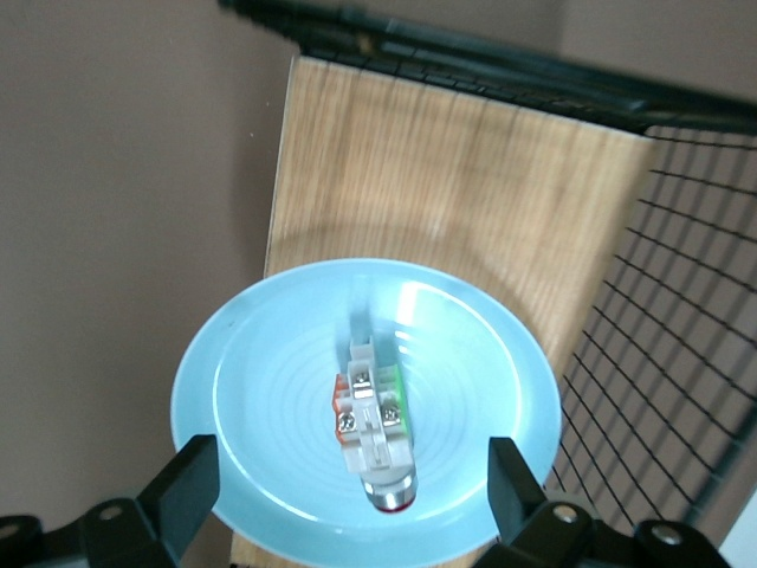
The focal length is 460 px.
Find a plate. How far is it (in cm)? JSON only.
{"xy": [253, 385], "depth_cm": 22.4}
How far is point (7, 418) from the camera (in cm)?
43.0
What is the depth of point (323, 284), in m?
0.20
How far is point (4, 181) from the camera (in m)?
0.35
